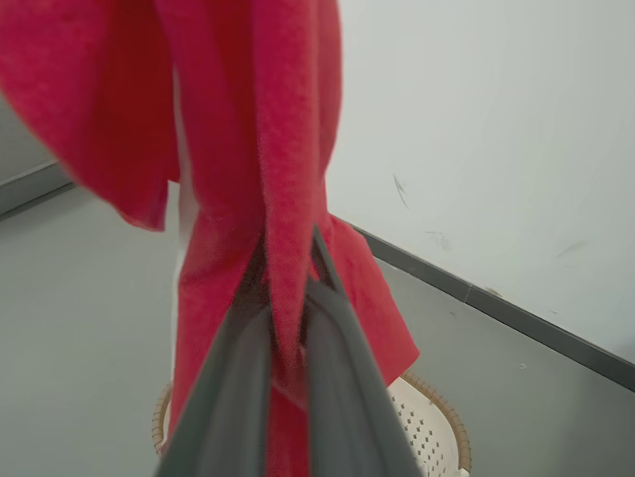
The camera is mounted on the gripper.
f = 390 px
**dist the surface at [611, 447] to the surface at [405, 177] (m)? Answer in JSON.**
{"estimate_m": 0.453}

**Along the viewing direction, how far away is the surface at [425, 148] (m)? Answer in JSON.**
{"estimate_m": 0.593}

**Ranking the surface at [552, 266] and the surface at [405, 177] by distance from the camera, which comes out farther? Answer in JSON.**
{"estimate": "surface at [405, 177]"}

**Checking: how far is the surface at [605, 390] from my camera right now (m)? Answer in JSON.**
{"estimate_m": 0.627}

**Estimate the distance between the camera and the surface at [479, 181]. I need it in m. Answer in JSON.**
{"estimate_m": 0.564}

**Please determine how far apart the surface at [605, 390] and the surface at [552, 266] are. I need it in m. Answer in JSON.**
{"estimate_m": 0.227}

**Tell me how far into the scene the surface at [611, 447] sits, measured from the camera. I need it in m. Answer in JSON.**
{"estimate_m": 0.565}

